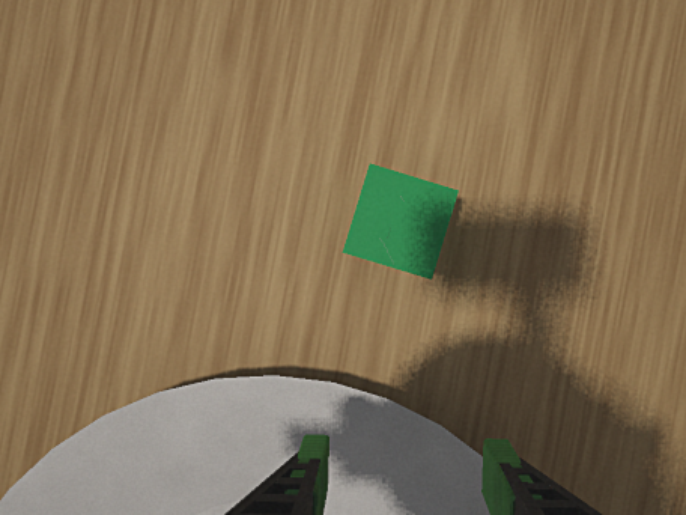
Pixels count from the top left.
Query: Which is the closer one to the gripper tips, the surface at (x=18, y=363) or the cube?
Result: The cube
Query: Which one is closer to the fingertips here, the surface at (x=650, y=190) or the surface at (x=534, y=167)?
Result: The surface at (x=534, y=167)
